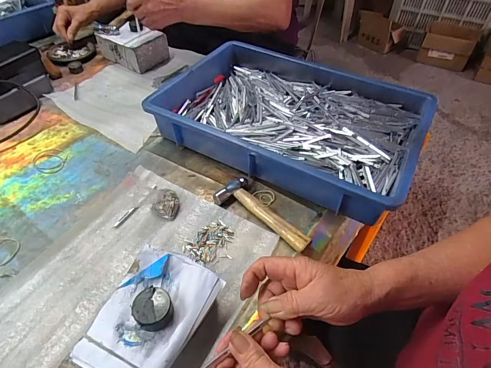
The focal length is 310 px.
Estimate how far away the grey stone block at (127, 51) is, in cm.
77.5
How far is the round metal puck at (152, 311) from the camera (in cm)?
32.1
